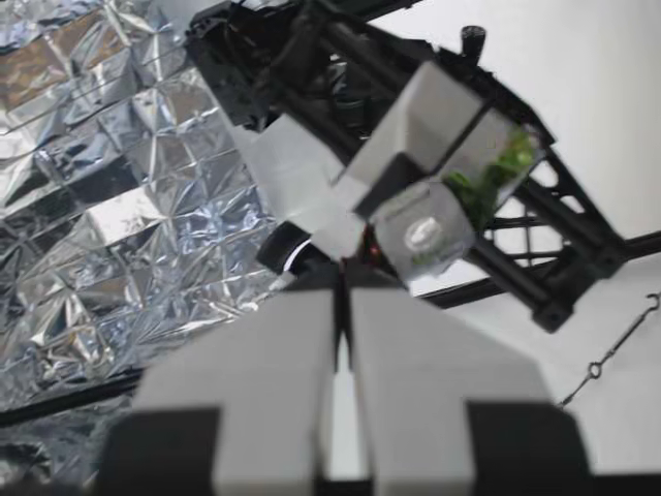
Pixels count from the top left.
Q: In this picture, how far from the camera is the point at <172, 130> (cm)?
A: About 100.3 cm.
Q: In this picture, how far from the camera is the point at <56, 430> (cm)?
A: About 120.1 cm.
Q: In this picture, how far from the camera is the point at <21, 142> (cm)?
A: About 102.7 cm.
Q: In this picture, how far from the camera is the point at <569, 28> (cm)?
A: About 86.5 cm.
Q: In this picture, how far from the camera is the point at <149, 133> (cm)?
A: About 100.7 cm.
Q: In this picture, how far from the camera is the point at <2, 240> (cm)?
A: About 108.8 cm.
